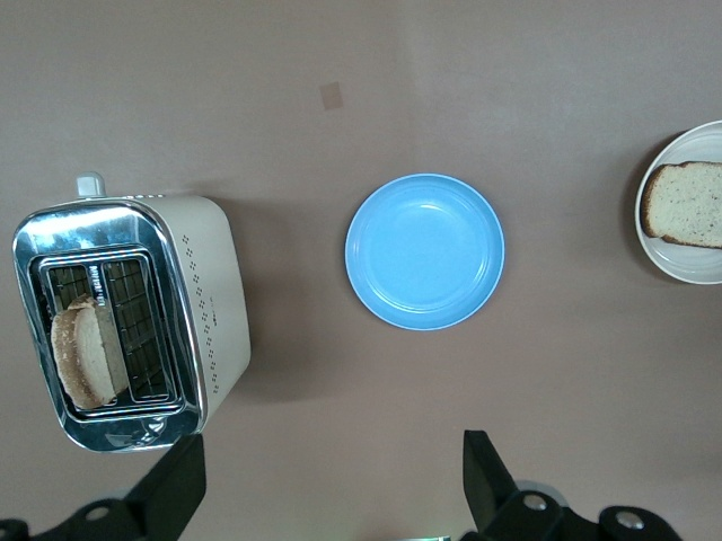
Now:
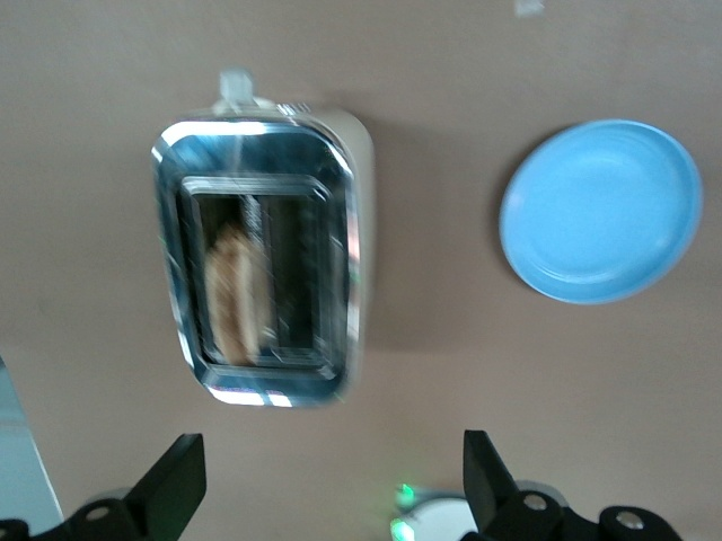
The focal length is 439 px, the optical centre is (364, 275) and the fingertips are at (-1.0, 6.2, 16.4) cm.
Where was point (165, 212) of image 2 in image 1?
[23, 287]
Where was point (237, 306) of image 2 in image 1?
[78, 352]
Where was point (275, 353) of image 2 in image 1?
[132, 396]
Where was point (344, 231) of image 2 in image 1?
[170, 282]
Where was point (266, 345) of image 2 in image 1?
[123, 391]
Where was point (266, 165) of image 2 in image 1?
[99, 238]
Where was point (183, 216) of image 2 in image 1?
[40, 289]
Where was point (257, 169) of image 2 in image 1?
[93, 243]
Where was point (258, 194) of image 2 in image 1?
[98, 263]
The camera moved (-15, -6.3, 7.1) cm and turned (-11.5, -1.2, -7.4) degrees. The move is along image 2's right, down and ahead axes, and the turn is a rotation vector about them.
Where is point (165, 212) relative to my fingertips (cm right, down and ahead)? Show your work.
In image 1: (23, 287)
Lens distortion: small
Without the rotation = (23, 287) rotated by (11.5, 1.2, 7.4) degrees = (36, 155)
Disparity in x = 36 - 165 = -129 px
Pixels from centre = 36 - 364 = -328 px
Depth = (focal length * move right - pixels from centre * move ahead) / disparity = (439 * (-15) - (-328) * 7.1) / (-129) = (-6585 - (-2328.8)) / (-129) = -4256.2 / (-129) = 33.0 cm
Right of the camera ~ -15.1 cm
Down from the camera ~ -4.7 cm
Offset = (right, down, depth) - fingertips = (-15.1, -4.7, 33.0) - (-1.0, 6.2, 16.4) = (-14.1, -10.9, 16.6) cm
Between the fingers? no
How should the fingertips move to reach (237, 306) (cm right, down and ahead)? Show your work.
In image 1: (78, 352)
Lens distortion: small
Without the rotation = (78, 352) rotated by (11.5, 1.2, 7.4) degrees = (91, 227)
Disparity in x = 91 - 237 = -146 px
Pixels from centre = 91 - 364 = -273 px
Depth = (focal length * move right - pixels from centre * move ahead) / disparity = (439 * (-15) - (-273) * 7.1) / (-146) = (-6585 - (-1938.3)) / (-146) = -4646.7 / (-146) = 31.8 cm
Right of the camera = (x - centre x) * depth / focal length = (237 - 364) * 31.8 / 439 = -9.2 cm
Down from the camera = (y - centre y) * depth / focal length = (306 - 275) * 31.8 / 439 = 2.2 cm
Offset = (right, down, depth) - fingertips = (-9.2, 2.2, 31.8) - (-1.0, 6.2, 16.4) = (-8.2, -4.0, 15.4) cm
Between the fingers? no
